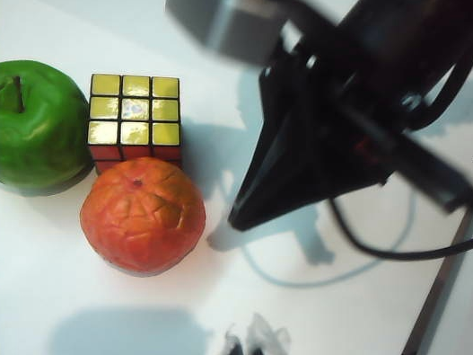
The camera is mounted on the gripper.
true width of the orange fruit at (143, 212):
7.0 centimeters
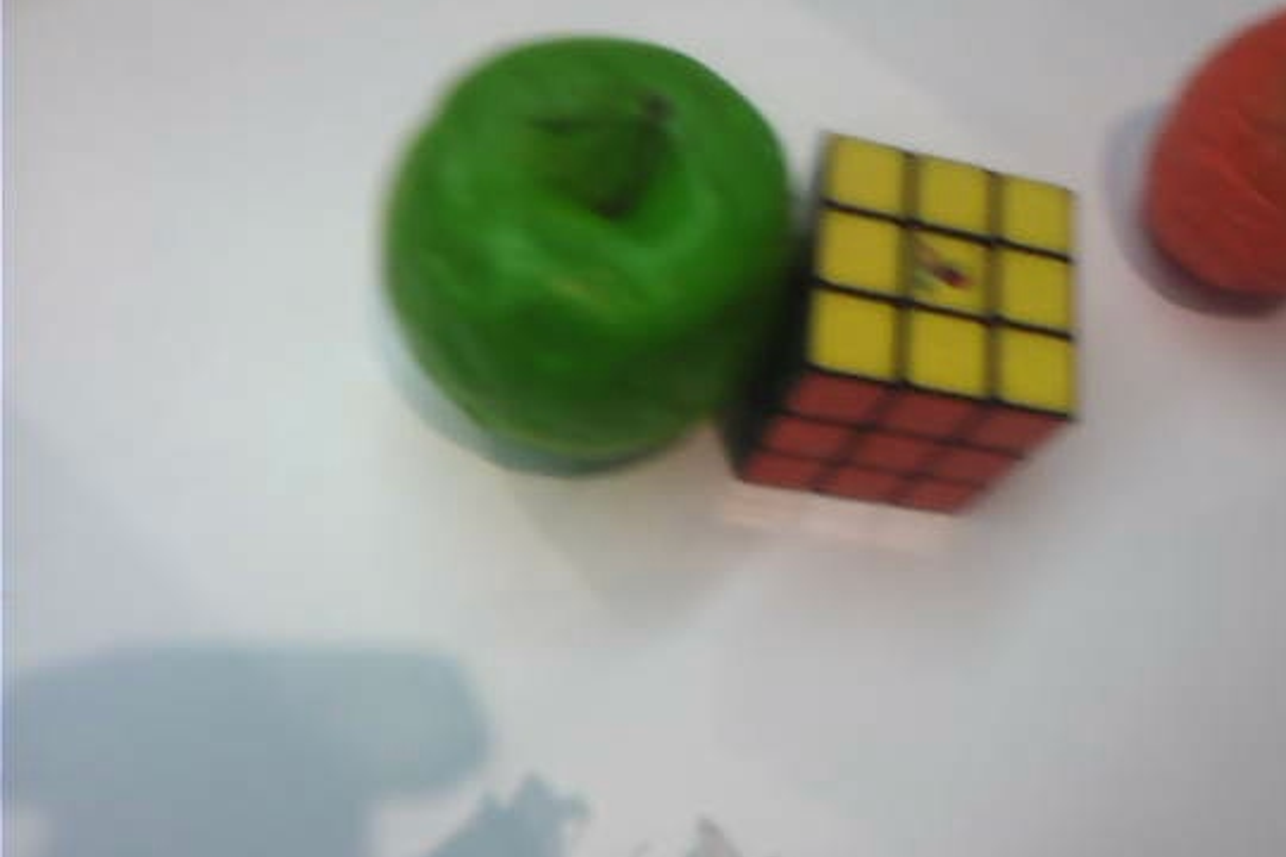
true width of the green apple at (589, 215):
6.9 centimeters
